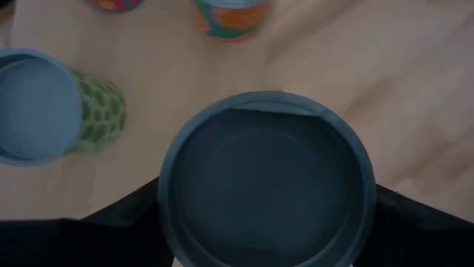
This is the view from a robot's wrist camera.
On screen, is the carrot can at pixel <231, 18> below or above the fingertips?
above
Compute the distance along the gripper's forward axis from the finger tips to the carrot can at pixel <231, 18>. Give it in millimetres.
67
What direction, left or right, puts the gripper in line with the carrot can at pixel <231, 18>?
left
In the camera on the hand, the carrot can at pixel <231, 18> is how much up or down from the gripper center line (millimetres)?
73 up
